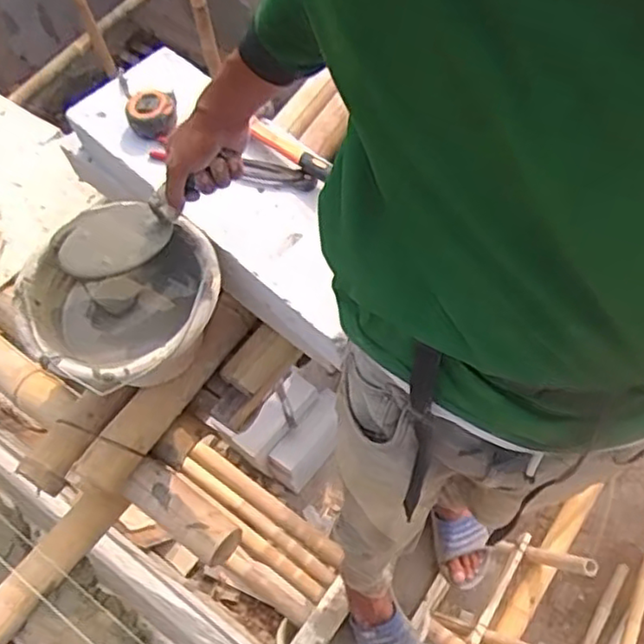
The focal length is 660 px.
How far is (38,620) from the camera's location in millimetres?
951

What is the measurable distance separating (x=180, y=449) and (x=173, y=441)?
0.016 meters

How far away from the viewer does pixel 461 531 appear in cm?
135.0

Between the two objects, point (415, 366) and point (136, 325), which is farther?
point (136, 325)

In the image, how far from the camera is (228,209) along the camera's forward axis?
900 millimetres

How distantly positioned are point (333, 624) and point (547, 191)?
2.261 metres

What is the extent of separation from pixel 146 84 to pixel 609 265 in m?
0.883

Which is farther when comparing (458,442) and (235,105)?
(235,105)

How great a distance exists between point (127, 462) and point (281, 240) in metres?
0.376

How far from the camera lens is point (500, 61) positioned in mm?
248

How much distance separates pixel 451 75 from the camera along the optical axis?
10.67 inches

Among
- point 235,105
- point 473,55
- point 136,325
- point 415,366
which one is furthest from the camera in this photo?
point 136,325

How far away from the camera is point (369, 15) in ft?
0.918

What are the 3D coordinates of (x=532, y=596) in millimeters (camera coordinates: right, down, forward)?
(761, 993, 2355)

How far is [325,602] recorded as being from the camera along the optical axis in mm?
2317

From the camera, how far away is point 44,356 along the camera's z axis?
0.801 metres

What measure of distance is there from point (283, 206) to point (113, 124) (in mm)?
305

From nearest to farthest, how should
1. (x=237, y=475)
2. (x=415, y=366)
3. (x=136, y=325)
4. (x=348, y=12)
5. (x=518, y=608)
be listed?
1. (x=348, y=12)
2. (x=415, y=366)
3. (x=136, y=325)
4. (x=518, y=608)
5. (x=237, y=475)

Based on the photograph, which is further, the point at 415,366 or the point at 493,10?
the point at 415,366

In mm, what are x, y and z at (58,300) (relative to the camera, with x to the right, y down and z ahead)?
(-349, -28, 891)

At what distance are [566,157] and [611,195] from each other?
0.024m

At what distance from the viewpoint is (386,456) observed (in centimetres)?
64.7

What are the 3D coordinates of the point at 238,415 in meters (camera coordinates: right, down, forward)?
(-0.120, 0.134, 0.954)
